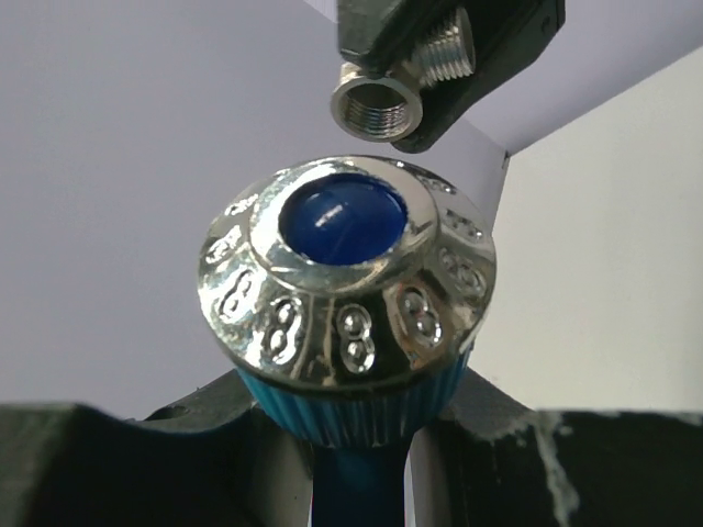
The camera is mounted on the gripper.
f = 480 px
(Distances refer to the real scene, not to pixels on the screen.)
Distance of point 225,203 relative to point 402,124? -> 63.7 cm
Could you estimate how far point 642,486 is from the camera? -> 2.9 cm
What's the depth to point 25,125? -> 63.9 cm
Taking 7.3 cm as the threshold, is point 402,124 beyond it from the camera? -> Yes
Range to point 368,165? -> 7.2 cm
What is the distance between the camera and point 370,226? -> 6.5 cm
